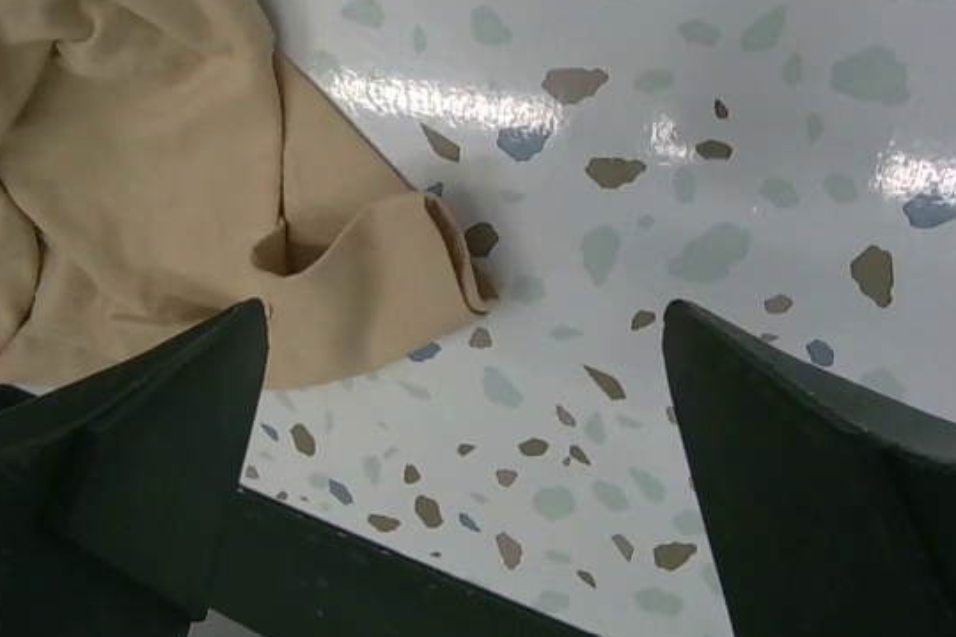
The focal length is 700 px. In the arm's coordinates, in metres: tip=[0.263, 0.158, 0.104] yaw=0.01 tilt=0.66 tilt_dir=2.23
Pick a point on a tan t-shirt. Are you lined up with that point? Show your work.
Tan t-shirt: pixel (121, 135)
Going straight down, the gripper lands at: (590, 190)
Error right in the picture ≈ -0.197 m
Error up in the picture ≈ 0.004 m
Picture right, in the arm's axes = (cos(yaw), sin(yaw)) = (cos(0.01), sin(0.01)) = (1.000, 0.010)
Picture up, in the arm's axes = (-sin(yaw), cos(yaw)) = (-0.010, 1.000)
Move = error right · picture right + error up · picture up = -0.197 · (1.000, 0.010) + 0.004 · (-0.010, 1.000) = (-0.197, 0.002) m
New position = tip + move = (0.263, 0.158) + (-0.197, 0.002) = (0.066, 0.160) m
Length of the move = √((-0.197)² + 0.002²) = 0.197 m
Lined up (within 0.02 m)? 0.197 ≥ 0.02, so no
